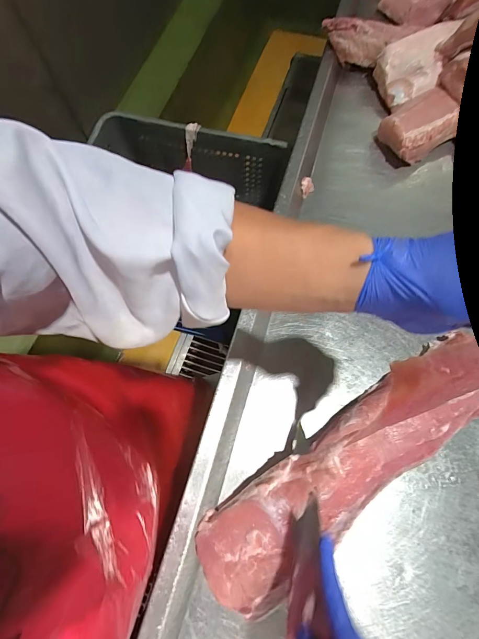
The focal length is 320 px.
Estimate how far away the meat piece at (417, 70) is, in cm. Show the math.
Endpoints: (373, 71), (463, 21)
Real span: about 23.1 cm
Apparent span = sqrt((463 - 373)^2 + (71 - 21)^2) = 103 px
Depth = focal length * real span / apparent span = 320 * 23.1 / 103 = 71.8 cm
